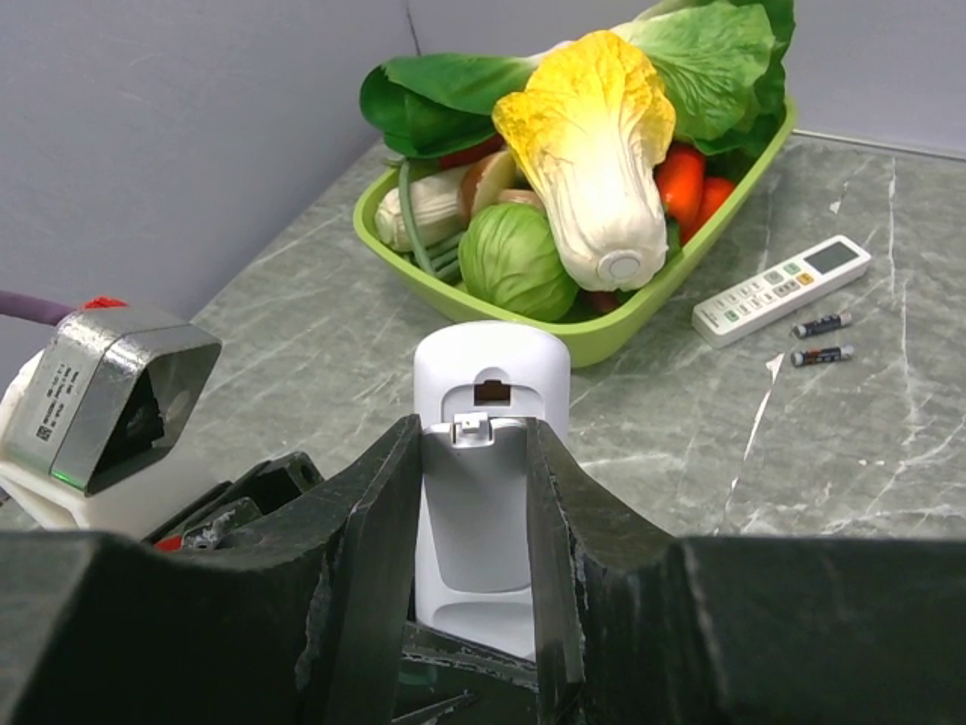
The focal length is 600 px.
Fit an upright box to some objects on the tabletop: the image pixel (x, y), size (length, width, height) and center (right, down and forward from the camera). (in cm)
1. green plastic basket: [593, 340], [34.5, 16.9, 8.1], [5.8, -6.3, 47.6] cm

